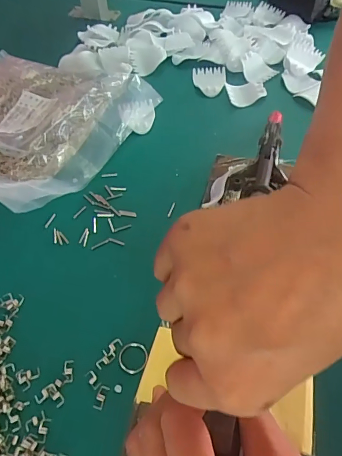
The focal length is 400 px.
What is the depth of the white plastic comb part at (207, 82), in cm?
47.6
